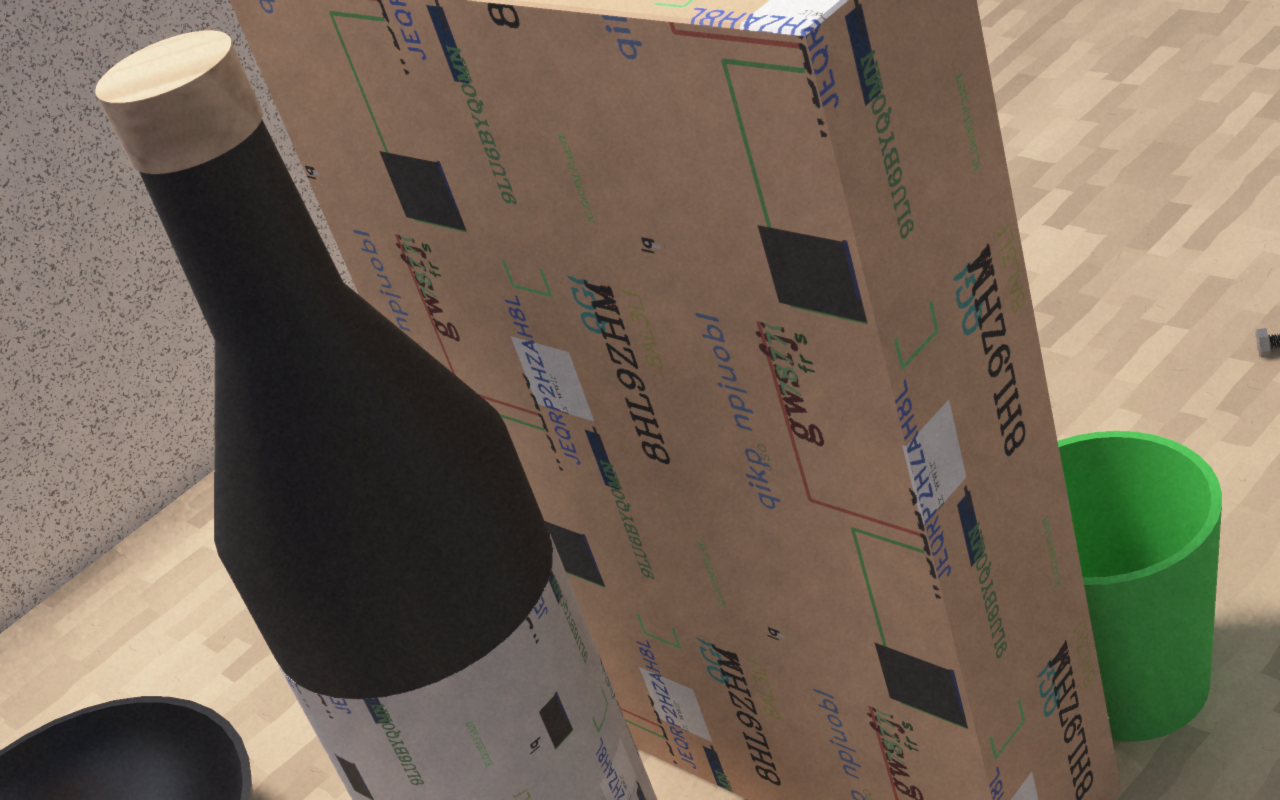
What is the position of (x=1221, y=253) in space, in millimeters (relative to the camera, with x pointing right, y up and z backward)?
(236, 60, -737)

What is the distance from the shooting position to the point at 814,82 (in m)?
0.357

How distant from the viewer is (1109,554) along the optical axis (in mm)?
570

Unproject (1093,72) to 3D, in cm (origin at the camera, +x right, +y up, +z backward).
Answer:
(22.1, 15.9, -88.2)

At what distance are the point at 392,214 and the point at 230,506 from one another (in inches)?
4.31

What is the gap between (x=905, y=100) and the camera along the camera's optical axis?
1.248 feet

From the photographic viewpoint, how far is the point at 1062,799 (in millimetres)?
510

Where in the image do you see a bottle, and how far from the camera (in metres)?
[364, 484], 0.408 metres

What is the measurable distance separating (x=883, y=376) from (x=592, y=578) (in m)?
0.176

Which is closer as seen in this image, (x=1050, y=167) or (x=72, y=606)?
(x=72, y=606)

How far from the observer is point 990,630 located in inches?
18.02

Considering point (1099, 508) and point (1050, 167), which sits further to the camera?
point (1050, 167)

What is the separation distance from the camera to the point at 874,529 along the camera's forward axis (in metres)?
0.438

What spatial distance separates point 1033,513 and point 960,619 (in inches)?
1.44

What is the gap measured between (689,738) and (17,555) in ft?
1.094

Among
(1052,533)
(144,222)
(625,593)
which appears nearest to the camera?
(1052,533)

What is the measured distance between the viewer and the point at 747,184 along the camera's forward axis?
1.279 ft

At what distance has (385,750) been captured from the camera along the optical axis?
0.445 m
